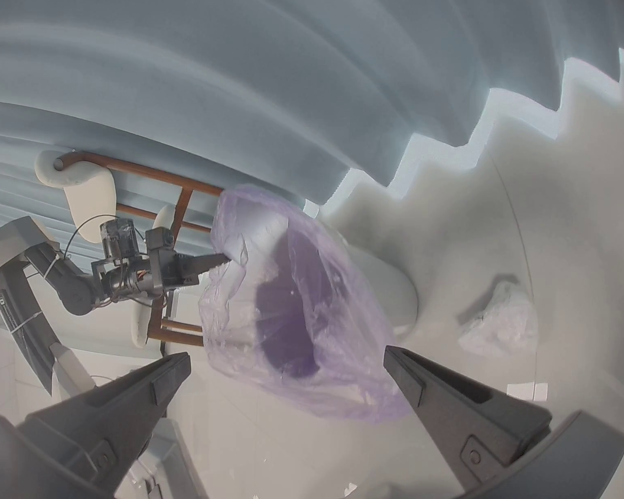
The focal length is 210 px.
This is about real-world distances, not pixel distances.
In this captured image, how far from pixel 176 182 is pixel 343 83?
0.449 metres

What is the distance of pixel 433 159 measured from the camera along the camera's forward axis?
414 mm

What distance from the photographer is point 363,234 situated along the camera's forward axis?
525 mm

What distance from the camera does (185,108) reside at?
0.314 m

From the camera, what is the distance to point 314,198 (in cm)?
60.9

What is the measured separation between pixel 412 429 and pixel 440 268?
30.9 cm

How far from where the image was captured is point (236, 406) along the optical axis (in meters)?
0.794

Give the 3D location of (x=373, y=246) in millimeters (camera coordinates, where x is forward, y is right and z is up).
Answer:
(493, 146, 6)

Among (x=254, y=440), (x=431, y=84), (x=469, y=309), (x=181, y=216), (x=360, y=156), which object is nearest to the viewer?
(x=431, y=84)

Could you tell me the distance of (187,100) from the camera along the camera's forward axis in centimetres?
30.6

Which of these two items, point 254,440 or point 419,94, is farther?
point 254,440

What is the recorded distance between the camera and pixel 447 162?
390 mm

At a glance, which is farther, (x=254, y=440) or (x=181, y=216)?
(x=254, y=440)

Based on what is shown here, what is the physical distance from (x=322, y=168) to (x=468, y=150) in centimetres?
34.4

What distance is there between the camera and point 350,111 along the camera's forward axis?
1.133 feet

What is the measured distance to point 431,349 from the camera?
0.340 m

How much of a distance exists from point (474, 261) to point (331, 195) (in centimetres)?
41.3

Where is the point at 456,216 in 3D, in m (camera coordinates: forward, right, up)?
(0.362, 0.276, 0.063)

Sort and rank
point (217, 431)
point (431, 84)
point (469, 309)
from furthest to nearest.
point (217, 431), point (469, 309), point (431, 84)

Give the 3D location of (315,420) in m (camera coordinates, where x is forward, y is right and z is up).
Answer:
(0.469, 0.019, -0.453)

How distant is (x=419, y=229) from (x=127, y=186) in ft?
2.781

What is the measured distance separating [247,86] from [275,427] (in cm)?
88.2

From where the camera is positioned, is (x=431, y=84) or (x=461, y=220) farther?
(x=461, y=220)
